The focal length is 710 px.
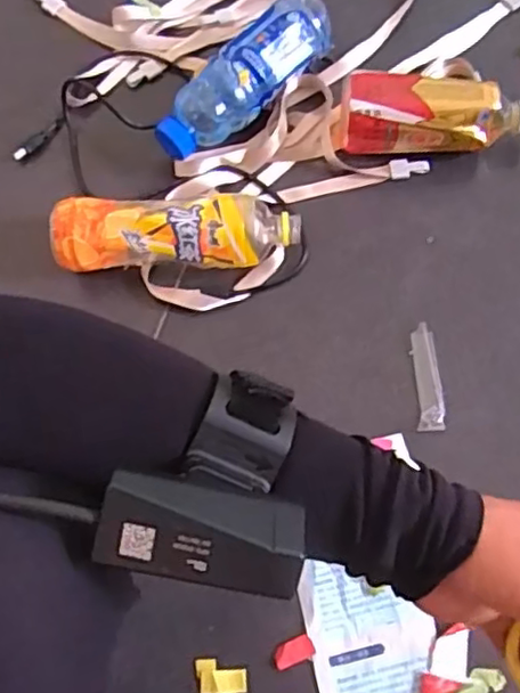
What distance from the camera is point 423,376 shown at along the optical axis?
1.989ft

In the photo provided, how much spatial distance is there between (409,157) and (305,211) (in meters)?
0.113

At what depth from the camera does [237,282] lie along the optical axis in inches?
25.37

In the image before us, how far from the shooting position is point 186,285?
64.7 centimetres

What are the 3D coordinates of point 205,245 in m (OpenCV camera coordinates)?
(-0.045, -0.087, 0.606)

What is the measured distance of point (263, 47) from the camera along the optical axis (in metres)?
0.658

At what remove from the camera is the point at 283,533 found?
0.238 m

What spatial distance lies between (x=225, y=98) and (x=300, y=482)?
1.591 ft

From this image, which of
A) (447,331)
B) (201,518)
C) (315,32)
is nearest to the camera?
(201,518)

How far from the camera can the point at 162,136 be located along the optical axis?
2.158 ft

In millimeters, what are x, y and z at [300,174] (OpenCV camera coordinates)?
(40, -166, 679)

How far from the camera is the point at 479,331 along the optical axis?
611 millimetres

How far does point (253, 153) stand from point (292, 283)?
13.9 centimetres

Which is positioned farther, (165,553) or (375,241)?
(375,241)

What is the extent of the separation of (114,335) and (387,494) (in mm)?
123

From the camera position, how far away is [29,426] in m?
0.271

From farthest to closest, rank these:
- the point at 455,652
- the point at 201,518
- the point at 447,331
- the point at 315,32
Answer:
1. the point at 315,32
2. the point at 447,331
3. the point at 455,652
4. the point at 201,518

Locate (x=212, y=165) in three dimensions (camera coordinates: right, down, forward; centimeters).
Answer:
(-4.4, -17.4, 68.0)

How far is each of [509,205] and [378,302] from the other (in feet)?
0.531

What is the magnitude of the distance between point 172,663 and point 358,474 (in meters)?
0.348

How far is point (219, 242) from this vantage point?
23.80 inches

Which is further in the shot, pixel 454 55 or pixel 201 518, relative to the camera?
pixel 454 55
